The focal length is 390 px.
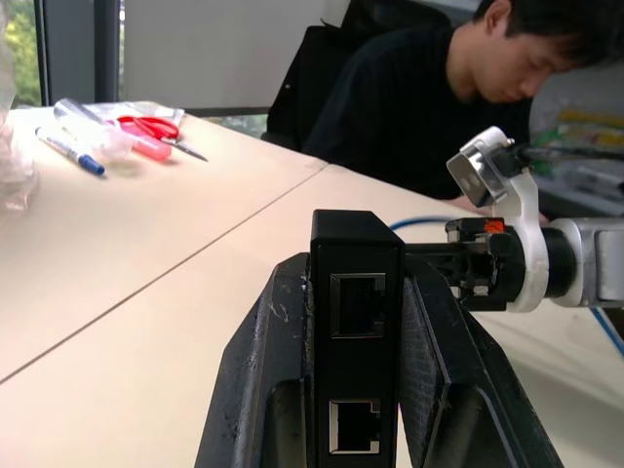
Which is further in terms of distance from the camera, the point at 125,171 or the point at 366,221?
the point at 125,171

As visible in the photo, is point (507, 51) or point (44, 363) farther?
point (507, 51)

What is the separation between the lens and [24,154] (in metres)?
0.391

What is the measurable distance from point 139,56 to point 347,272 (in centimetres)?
88.0

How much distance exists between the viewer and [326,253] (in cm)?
8.0

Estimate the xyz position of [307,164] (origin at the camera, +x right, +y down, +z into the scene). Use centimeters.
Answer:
(-0.7, -11.5, 62.6)

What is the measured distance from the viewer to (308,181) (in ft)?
1.802

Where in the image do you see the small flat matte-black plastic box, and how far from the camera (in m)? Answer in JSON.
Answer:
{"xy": [356, 331], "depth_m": 0.081}

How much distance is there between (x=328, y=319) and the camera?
8.0 centimetres

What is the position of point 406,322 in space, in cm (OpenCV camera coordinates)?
(1.9, 1.8, 7.8)

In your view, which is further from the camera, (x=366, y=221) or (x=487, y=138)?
(x=487, y=138)

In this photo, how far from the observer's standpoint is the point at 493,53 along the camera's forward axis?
68.6cm

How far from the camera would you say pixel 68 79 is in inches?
29.63

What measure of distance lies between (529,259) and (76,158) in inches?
17.02

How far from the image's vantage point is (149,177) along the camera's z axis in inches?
16.94

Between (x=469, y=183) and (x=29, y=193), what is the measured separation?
1.177 feet

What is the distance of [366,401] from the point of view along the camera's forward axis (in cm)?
8.3

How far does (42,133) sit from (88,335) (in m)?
0.331
